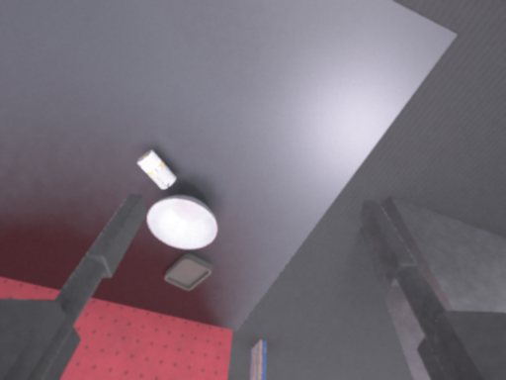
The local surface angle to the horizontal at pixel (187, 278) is 1°.
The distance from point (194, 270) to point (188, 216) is 6 inches.
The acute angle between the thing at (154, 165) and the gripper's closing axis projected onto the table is 59°.
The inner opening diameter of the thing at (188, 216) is 4 inches.
